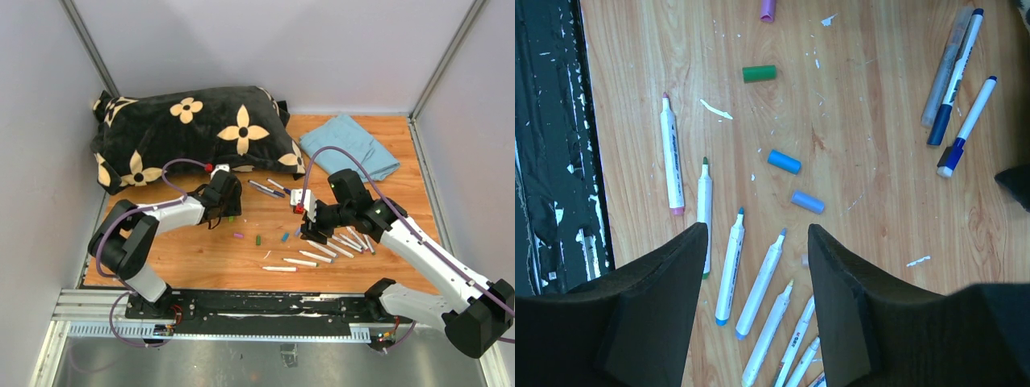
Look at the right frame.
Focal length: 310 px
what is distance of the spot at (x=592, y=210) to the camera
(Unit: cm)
28.7 centimetres.
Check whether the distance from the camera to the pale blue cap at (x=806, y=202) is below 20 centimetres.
No.
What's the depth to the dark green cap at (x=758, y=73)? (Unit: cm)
28.7 centimetres.
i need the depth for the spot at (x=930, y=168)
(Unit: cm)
31.3 centimetres.
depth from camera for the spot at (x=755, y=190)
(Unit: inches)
11.8 inches.
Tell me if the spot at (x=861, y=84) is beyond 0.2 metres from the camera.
Yes.
